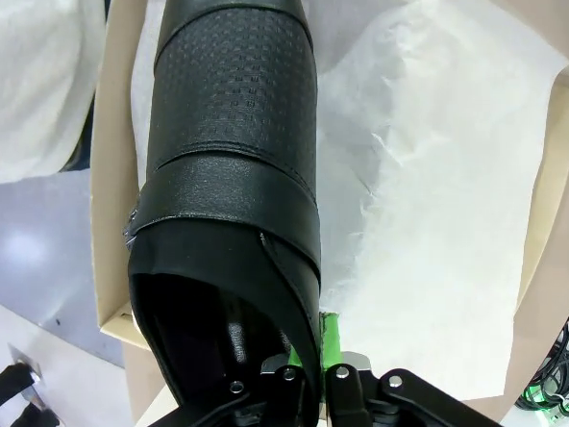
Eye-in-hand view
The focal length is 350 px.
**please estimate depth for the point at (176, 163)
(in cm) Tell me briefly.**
The distance between the lens and the point at (176, 163) is 10.2 cm.

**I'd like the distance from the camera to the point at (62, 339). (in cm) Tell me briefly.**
Relative to the camera, the point at (62, 339) sits at a depth of 186.5 cm.

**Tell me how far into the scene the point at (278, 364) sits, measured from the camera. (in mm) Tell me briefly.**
The estimated depth of the point at (278, 364) from the camera is 110 mm.

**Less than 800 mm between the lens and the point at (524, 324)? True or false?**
True

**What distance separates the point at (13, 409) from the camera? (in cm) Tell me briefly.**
The point at (13, 409) appears at a camera distance of 226.0 cm.

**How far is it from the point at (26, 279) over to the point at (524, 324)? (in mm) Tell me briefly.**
The distance of the point at (26, 279) from the point at (524, 324) is about 2432 mm.

